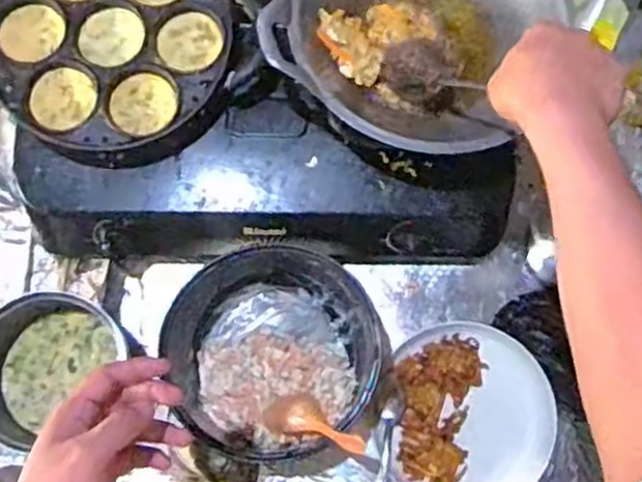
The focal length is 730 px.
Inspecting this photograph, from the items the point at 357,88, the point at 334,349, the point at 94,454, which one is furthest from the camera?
the point at 334,349

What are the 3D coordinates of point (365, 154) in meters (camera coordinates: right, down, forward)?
(0.053, -0.103, 0.873)

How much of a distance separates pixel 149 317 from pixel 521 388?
0.48m

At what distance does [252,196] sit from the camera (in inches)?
33.82

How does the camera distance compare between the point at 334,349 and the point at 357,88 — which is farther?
the point at 334,349

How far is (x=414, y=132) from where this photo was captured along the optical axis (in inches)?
32.97

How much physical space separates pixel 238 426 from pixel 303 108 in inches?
15.22

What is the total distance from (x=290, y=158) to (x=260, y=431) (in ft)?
1.06

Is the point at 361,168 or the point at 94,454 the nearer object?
the point at 94,454

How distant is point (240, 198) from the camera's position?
2.821 ft

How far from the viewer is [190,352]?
904 millimetres

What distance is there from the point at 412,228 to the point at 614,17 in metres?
0.45

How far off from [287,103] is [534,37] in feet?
1.31

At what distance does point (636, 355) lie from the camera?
42.1 centimetres

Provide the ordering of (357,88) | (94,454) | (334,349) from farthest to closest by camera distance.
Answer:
(334,349) → (357,88) → (94,454)

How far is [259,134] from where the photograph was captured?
87.0 centimetres

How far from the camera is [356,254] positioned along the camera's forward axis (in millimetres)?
900

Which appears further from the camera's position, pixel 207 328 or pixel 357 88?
pixel 207 328

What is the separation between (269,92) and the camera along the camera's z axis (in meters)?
0.88

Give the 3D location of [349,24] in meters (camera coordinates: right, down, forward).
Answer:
(0.033, -0.249, 0.834)

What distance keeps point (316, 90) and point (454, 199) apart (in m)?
0.22

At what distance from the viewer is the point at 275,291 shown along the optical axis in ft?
3.05

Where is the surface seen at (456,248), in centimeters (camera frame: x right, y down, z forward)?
(16.8, 0.9, 90.9)
